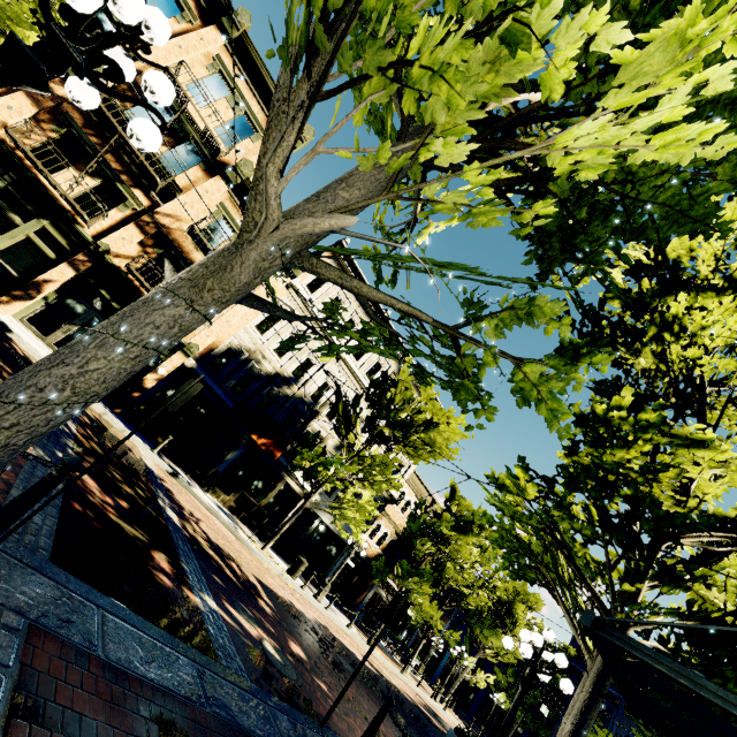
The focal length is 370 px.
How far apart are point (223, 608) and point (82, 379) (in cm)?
657

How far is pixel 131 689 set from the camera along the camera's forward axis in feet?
9.56

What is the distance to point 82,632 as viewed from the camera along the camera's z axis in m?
2.95

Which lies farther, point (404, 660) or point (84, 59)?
point (404, 660)

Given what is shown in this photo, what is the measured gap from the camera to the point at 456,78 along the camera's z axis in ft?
3.31

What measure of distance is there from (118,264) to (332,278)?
16475 mm

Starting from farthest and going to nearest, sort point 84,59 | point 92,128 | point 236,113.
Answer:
1. point 236,113
2. point 92,128
3. point 84,59

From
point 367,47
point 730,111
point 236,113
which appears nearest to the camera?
point 367,47

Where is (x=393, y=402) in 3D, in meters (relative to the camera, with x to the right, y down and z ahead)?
(1.28, 1.75, 19.03)

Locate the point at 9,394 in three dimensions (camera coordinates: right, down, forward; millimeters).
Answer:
(-1661, 120, 1706)

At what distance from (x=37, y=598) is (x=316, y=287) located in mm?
19337

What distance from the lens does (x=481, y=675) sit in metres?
26.4

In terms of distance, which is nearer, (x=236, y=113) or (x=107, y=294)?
(x=107, y=294)

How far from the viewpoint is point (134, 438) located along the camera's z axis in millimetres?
13820

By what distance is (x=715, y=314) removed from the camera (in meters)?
9.75

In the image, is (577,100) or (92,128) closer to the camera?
(577,100)

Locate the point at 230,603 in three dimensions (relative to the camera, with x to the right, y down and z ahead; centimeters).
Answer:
(-269, 460, 720)

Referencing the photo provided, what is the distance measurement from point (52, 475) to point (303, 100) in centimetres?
328

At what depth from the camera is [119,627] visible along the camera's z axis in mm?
3398

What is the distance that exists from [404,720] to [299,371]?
15177mm

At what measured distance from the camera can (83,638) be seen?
9.52 ft

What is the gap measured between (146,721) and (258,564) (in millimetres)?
12129

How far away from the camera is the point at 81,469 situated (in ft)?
9.84
